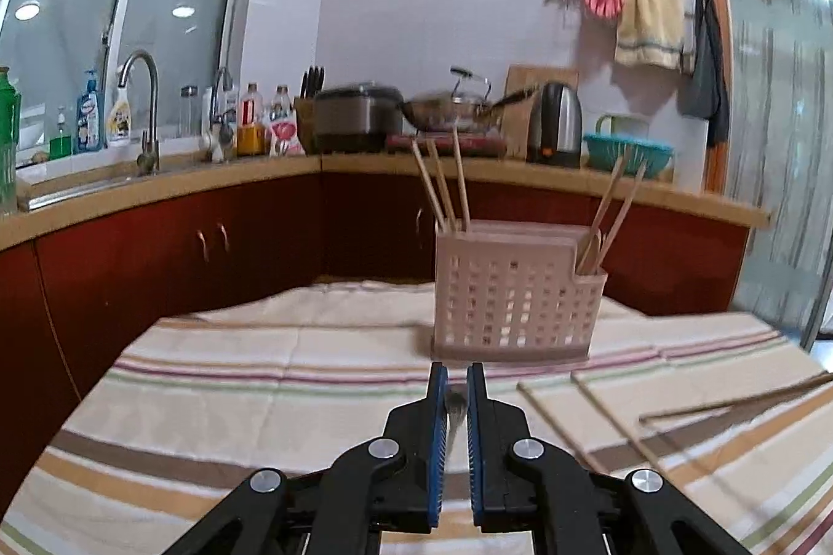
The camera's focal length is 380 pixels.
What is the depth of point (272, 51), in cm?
125.9
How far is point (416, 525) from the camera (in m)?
0.062
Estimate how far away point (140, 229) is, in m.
0.511
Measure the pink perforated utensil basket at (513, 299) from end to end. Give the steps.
Actual span: about 15.2 cm
Edges: (519, 361), (521, 223)
Span in the image = sqrt((521 - 519)^2 + (361 - 223)^2) = 138 px
